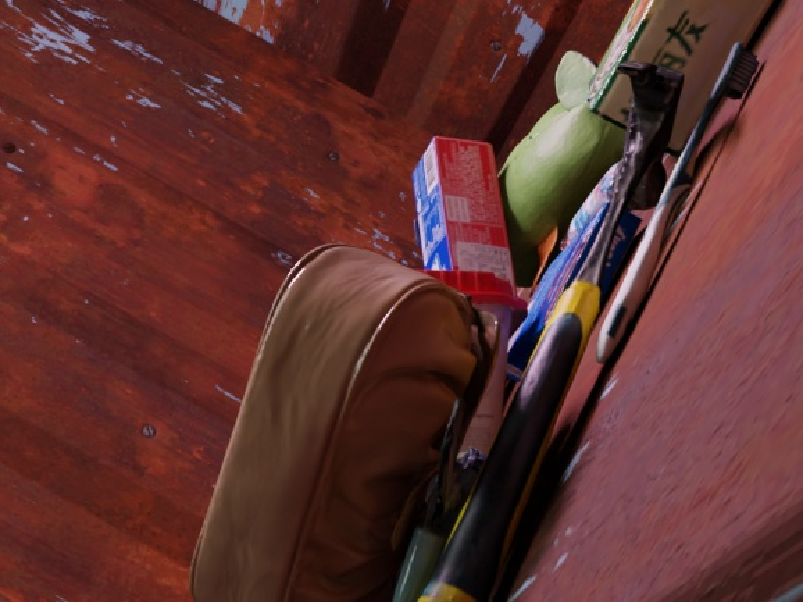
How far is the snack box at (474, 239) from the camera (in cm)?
102.3
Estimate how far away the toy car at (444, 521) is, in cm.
71.8
